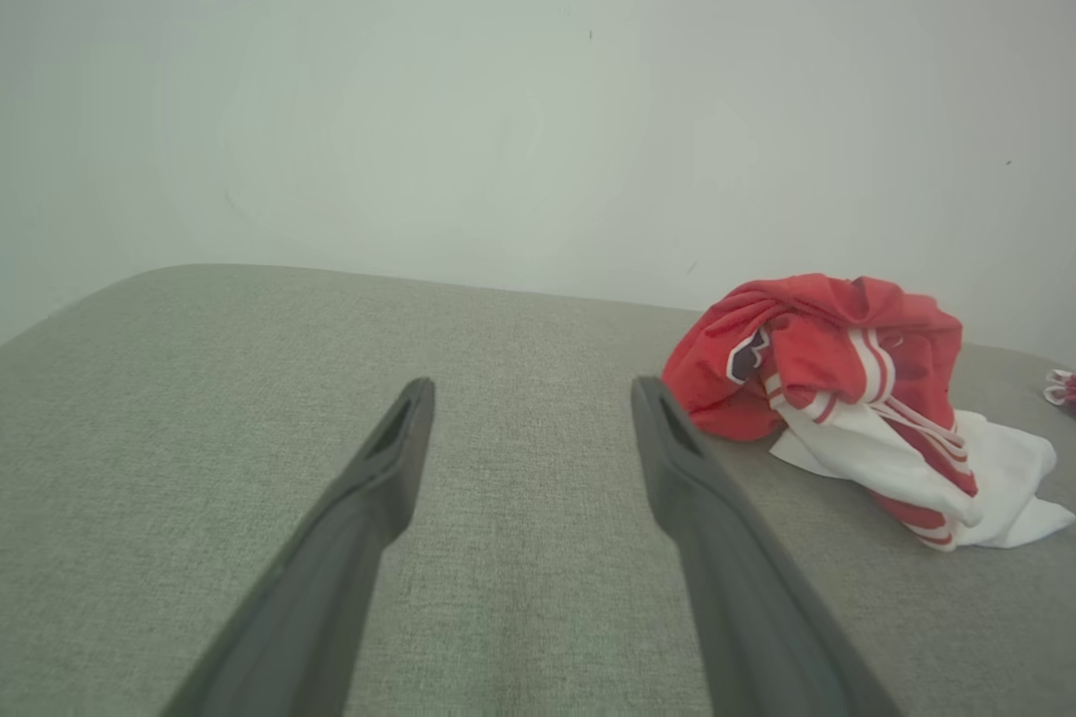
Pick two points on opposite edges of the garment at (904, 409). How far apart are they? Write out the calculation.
Real size ≈ 20.8 cm
Opposite edges: (709, 309), (1040, 478)
Apparent size = sqrt((1040 - 709)^2 + (478 - 309)^2) = 372 px
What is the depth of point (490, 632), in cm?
19.0
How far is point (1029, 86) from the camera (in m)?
0.557
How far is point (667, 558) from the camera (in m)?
0.223
